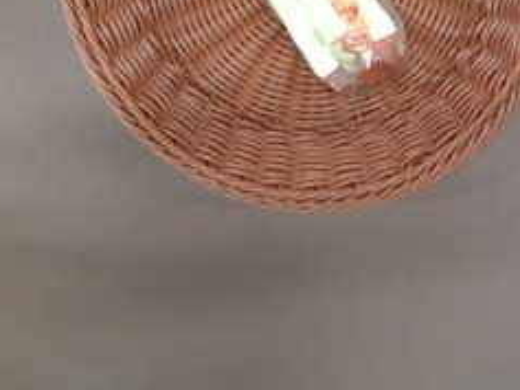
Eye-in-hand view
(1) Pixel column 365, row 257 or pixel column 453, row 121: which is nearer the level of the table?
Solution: pixel column 365, row 257
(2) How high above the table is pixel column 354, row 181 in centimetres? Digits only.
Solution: 4.8
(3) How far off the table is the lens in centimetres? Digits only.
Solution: 55.7
